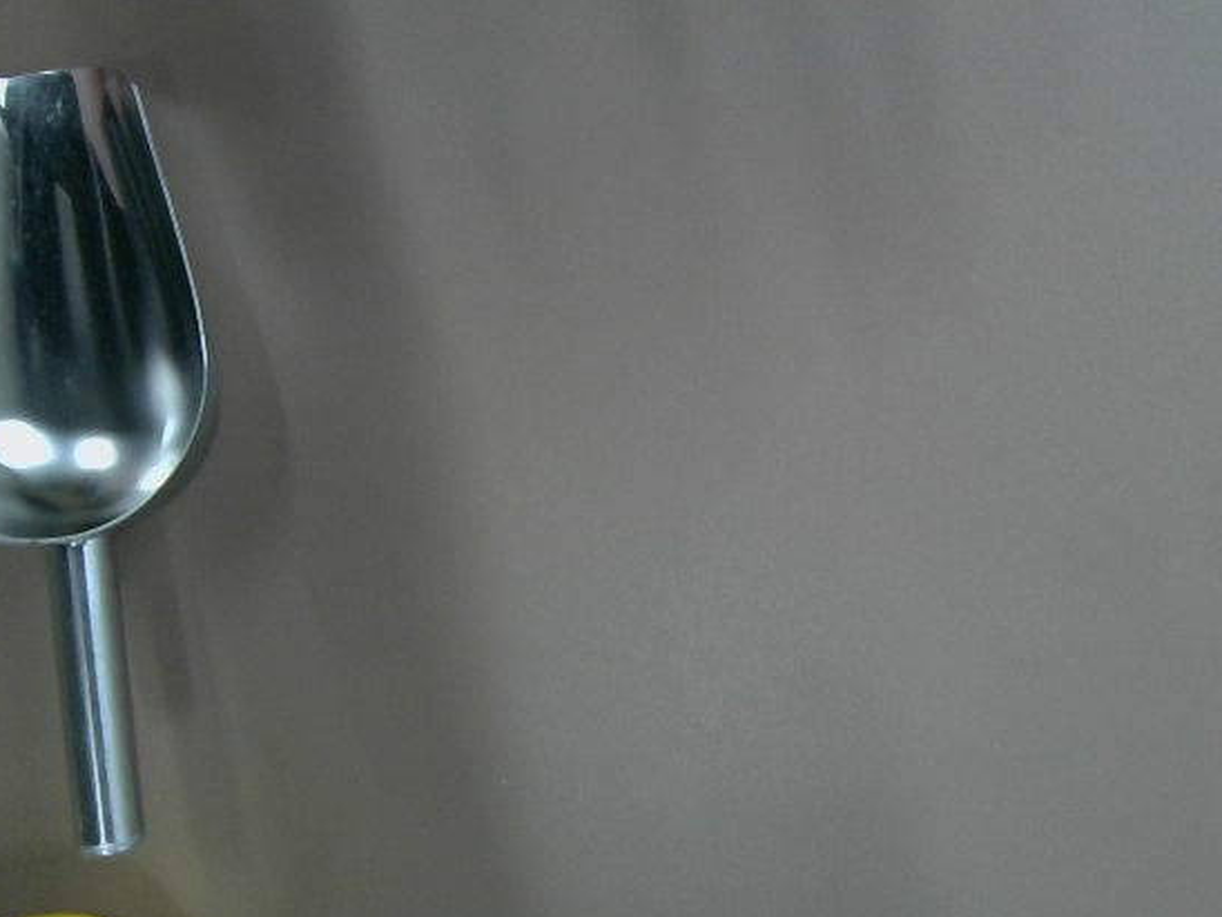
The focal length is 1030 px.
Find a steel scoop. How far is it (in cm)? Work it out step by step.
Location: (90, 342)
Edge pixels: (91, 70), (91, 853)
Span in pixels = 853 − 70 = 783 px
Real span ≈ 23.9 cm
Depth = focal length × real span / span in pixels = 1030 × 23.9 / 783 = 31.4 cm
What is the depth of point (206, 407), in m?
0.306
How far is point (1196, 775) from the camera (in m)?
0.366
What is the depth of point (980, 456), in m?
0.350
